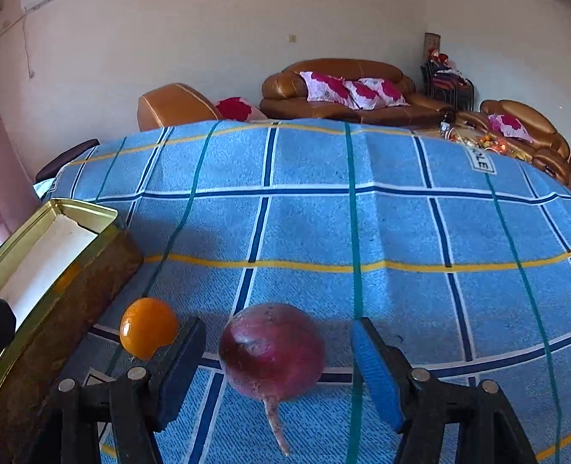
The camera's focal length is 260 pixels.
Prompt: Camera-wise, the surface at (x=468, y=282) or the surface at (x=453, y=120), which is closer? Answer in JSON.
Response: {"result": "surface at (x=468, y=282)"}

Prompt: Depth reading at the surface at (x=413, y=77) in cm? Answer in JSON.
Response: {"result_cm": 302.8}

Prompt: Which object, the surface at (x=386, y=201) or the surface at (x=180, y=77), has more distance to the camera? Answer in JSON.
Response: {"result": "surface at (x=180, y=77)"}

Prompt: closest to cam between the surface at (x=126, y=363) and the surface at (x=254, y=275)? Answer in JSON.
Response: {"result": "surface at (x=126, y=363)"}

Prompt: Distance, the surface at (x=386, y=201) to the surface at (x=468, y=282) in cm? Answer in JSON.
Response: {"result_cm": 9.7}

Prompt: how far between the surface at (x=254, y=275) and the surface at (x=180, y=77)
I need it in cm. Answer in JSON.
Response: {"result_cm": 240.4}

